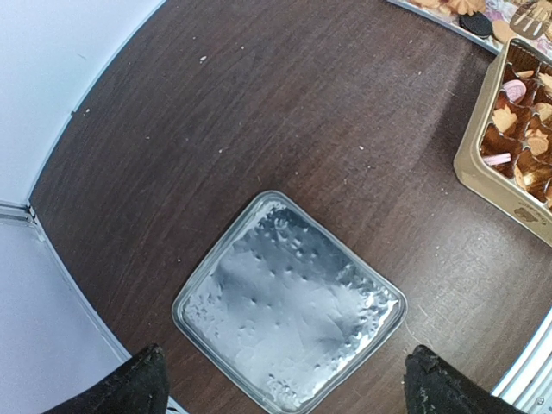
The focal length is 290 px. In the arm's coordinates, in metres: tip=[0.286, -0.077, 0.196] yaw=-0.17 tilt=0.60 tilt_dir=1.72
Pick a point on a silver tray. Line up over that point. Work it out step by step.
Silver tray: pixel (282, 306)
Spot straight below the gripper: (326, 297)
Error right in the image ≈ -0.044 m
Error up in the image ≈ -0.011 m
Image right, in the arm's axes = (cos(yaw), sin(yaw)) = (cos(-0.17), sin(-0.17)) = (0.986, -0.169)
Image up, in the arm's axes = (-sin(yaw), cos(yaw)) = (0.169, 0.986)
Move = error right * image right + error up * image up = -0.044 * (0.986, -0.169) + (-0.011) * (0.169, 0.986) = (-0.045, -0.003) m
New position = tip + move = (0.286, -0.077) + (-0.045, -0.003) = (0.241, -0.080) m
Length of the move = sqrt((-0.045)^2 + (-0.003)^2) = 0.045 m
Lined up before moving (within 0.02 m)? 0.045 >= 0.02, so no
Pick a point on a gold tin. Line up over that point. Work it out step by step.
Gold tin: pixel (493, 183)
Spot straight below the gripper: (326, 297)
Error right in the image ≈ 0.158 m
Error up in the image ≈ 0.100 m
Image right, in the arm's axes = (cos(yaw), sin(yaw)) = (cos(-0.17), sin(-0.17)) = (0.986, -0.169)
Image up, in the arm's axes = (-sin(yaw), cos(yaw)) = (0.169, 0.986)
Move = error right * image right + error up * image up = 0.158 * (0.986, -0.169) + 0.100 * (0.169, 0.986) = (0.173, 0.072) m
New position = tip + move = (0.286, -0.077) + (0.173, 0.072) = (0.459, -0.005) m
Length of the move = sqrt(0.173^2 + 0.072^2) = 0.187 m
Lined up before moving (within 0.02 m)? 0.187 >= 0.02, so no
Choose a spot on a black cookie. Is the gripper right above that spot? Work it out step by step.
Black cookie: pixel (476, 23)
Spot straight below the gripper: (326, 297)
Error right in the image ≈ 0.206 m
Error up in the image ≈ 0.316 m
Image right, in the arm's axes = (cos(yaw), sin(yaw)) = (cos(-0.17), sin(-0.17)) = (0.986, -0.169)
Image up, in the arm's axes = (-sin(yaw), cos(yaw)) = (0.169, 0.986)
Move = error right * image right + error up * image up = 0.206 * (0.986, -0.169) + 0.316 * (0.169, 0.986) = (0.257, 0.277) m
New position = tip + move = (0.286, -0.077) + (0.257, 0.277) = (0.543, 0.200) m
Length of the move = sqrt(0.257^2 + 0.277^2) = 0.378 m
Lined up (within 0.02 m)? 0.378 >= 0.02, so no
